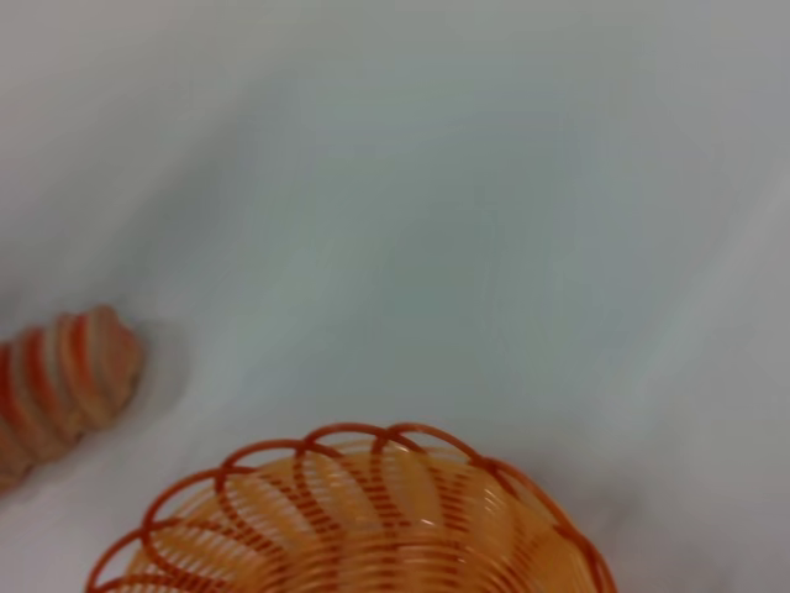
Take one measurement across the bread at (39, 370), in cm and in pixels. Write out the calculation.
True size ≈ 5.6 cm
Endpoints: (16, 335), (83, 436)
Apparent size = √((83 - 16)² + (436 - 335)²) = 121 px
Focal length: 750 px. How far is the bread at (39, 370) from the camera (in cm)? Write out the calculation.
Depth = focal length · true size / apparent size = 750 · 5.6 / 121 = 34.7 cm
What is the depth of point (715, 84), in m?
0.33
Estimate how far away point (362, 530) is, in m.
0.28
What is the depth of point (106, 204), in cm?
42.4
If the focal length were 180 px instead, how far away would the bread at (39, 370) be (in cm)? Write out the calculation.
Depth = focal length · true size / apparent size = 180 · 5.6 / 121 = 8.3 cm
